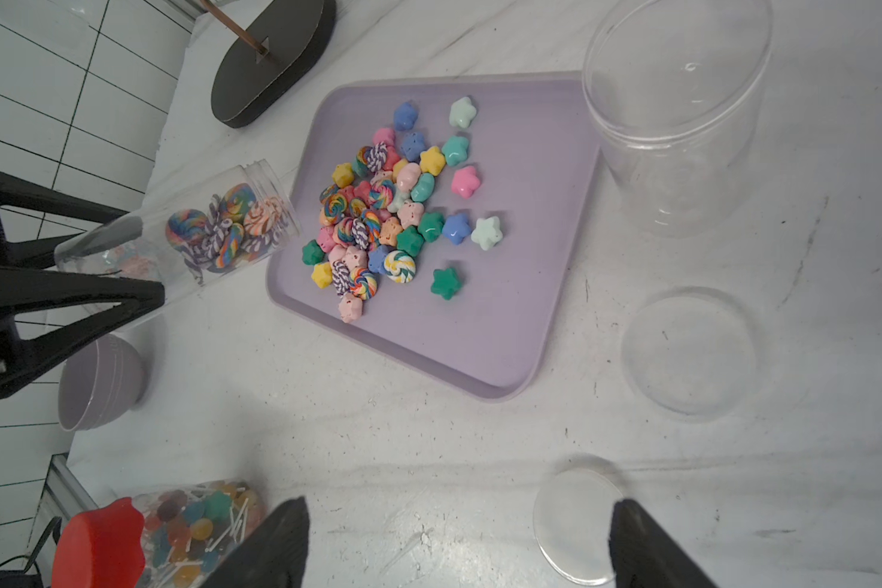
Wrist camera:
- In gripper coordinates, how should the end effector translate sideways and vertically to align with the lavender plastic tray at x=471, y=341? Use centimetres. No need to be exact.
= 1 to the right and 8 down
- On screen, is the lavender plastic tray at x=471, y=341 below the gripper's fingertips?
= No.
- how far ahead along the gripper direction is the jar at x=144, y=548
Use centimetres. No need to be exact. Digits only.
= 12
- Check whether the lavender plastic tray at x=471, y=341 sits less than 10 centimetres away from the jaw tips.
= No.
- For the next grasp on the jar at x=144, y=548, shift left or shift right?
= left
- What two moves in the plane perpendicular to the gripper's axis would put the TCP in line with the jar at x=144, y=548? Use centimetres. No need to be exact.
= 23 to the left and 20 down
